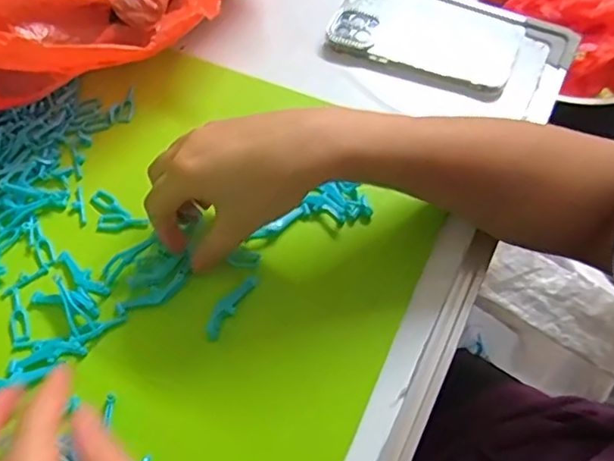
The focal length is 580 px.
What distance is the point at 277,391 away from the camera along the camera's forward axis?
377mm

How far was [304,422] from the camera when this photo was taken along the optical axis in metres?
0.371

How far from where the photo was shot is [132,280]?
1.309ft

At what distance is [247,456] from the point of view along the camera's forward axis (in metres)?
0.356

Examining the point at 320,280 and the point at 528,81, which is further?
the point at 528,81

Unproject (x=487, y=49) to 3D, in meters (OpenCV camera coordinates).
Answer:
(0.161, -0.162, 0.514)

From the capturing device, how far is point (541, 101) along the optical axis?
48.7cm

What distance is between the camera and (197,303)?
39.7cm

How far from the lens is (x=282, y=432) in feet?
1.204

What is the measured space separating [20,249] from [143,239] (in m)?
0.093

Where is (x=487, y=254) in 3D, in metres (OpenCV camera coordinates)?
(0.127, 0.016, 0.417)

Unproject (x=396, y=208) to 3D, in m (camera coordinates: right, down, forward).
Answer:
(0.063, -0.017, 0.416)

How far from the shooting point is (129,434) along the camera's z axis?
0.352 m

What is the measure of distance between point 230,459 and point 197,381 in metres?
0.051

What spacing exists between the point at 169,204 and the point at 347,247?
129mm

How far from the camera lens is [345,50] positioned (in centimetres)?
50.6

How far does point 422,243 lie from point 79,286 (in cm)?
23.9

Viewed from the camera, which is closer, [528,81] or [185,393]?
[185,393]

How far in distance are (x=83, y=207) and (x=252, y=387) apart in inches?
7.45

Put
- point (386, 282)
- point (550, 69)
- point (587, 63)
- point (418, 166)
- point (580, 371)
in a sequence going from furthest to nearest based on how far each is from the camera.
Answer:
point (587, 63) → point (580, 371) → point (550, 69) → point (386, 282) → point (418, 166)

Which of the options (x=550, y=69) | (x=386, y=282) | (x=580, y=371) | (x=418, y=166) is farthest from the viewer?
(x=580, y=371)

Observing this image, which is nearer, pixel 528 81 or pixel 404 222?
pixel 404 222

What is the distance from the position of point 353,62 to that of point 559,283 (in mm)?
276
